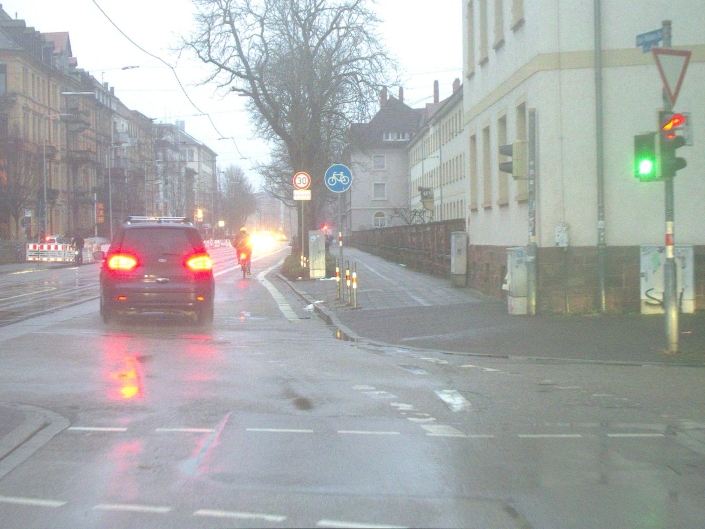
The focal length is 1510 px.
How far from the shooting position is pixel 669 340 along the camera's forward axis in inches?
809

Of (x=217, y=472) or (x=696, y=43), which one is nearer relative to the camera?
(x=217, y=472)

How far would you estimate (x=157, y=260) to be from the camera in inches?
956

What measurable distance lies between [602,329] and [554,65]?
14.7 feet

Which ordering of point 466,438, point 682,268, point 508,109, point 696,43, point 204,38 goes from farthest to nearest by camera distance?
point 204,38 > point 508,109 > point 696,43 > point 682,268 > point 466,438

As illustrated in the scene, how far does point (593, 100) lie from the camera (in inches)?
931

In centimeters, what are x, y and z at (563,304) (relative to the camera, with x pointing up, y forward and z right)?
(-62, 2390, 333)

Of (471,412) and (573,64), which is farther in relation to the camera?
(573,64)

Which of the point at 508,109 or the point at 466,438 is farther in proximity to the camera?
the point at 508,109

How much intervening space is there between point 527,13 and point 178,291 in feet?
25.9

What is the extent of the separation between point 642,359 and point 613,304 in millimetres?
4738

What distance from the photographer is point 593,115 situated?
77.6 feet

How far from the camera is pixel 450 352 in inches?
814

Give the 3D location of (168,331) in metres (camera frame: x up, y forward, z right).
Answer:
(-1.06, 24.21, -2.96)

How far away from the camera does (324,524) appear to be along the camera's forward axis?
821 cm

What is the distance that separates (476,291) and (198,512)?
2532cm

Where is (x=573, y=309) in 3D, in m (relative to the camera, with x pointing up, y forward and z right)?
(-0.70, 23.76, 3.47)

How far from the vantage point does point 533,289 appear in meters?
24.4

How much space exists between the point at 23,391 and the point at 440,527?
708cm

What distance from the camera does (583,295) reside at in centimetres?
2372

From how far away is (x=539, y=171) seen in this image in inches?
1042

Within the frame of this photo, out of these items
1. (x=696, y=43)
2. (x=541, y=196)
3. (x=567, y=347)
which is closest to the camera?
(x=567, y=347)

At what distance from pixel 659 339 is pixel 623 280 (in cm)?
308
